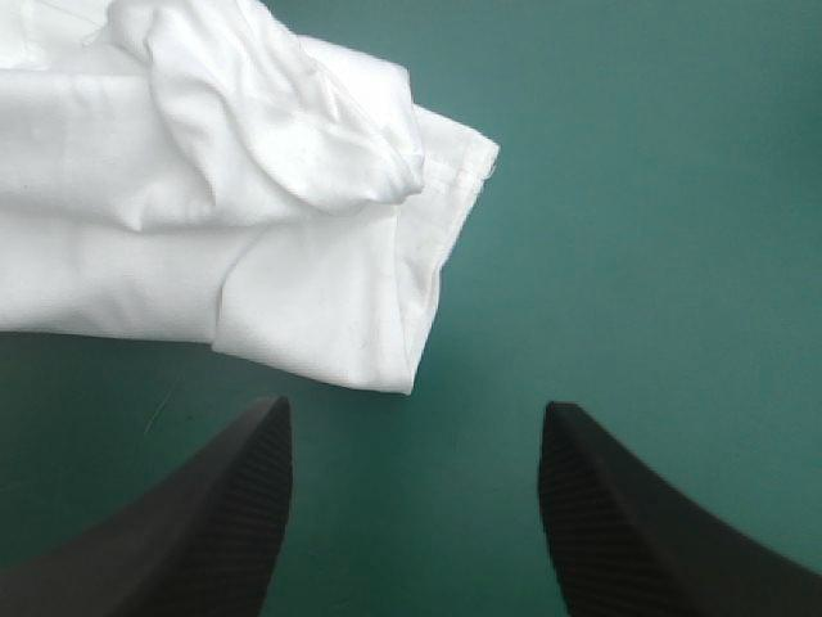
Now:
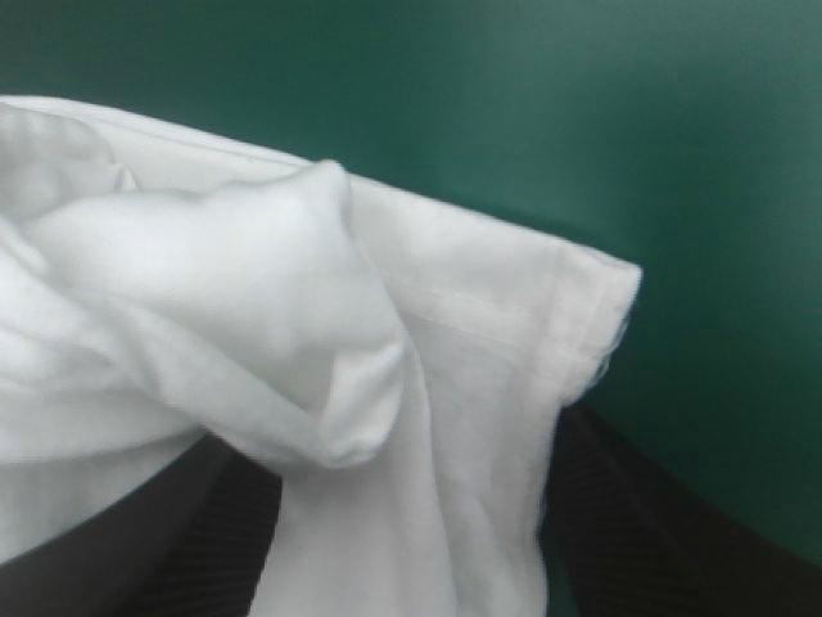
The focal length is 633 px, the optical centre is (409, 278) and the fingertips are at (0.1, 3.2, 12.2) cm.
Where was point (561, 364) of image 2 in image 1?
[469, 183]
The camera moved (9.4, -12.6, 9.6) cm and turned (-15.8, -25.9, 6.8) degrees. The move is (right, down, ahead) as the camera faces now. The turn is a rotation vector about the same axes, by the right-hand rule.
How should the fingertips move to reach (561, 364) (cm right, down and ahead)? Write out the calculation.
In image 1: (469, 183)
Lens distortion: small
Corrected for the turn = (469, 183) rotated by (15.8, 25.9, -6.8) degrees = (790, -74)
Disparity in y = -74 - 364 = -438 px
Pixels from centre = -74 - 278 = -352 px
Depth = (focal length * move down - pixels from centre * move ahead) / disparity = (633 * (-12.6) - (-352) * 9.6) / (-438) = (-7975.8 - (-3379.2)) / (-438) = -4596.6 / (-438) = 10.5 cm
Right of the camera = (x - centre x) * depth / focal length = (561 - 409) * 10.5 / 633 = 2.5 cm
Down from the camera = (y - centre y) * depth / focal length = (364 - 278) * 10.5 / 633 = 1.4 cm
From the fingertips = (right, down, depth) - fingertips = (2.5, 1.4, 10.5) - (0.1, 3.2, 12.2) = (2.4, -1.8, -1.7) cm
Would closing now pinch that exact spot? no
